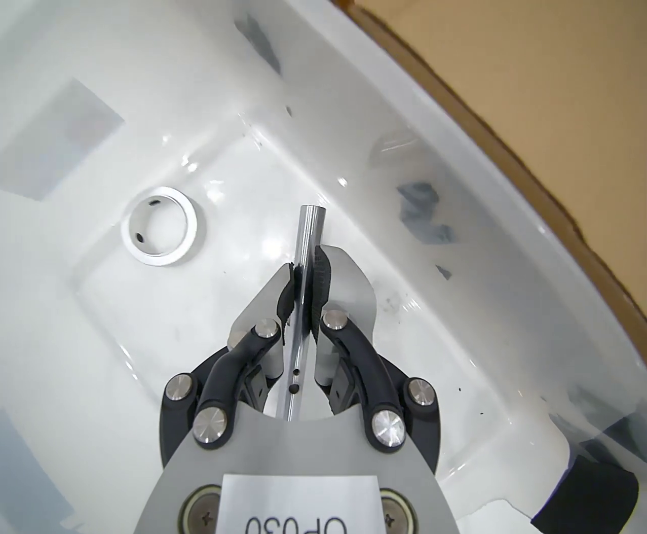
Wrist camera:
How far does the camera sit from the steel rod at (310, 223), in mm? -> 124 millimeters
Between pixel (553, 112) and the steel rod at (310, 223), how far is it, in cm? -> 12.4 centimeters
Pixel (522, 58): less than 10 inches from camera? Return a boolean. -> true
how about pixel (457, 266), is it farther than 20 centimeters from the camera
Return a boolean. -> false
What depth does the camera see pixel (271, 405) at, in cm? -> 15.1 centimeters
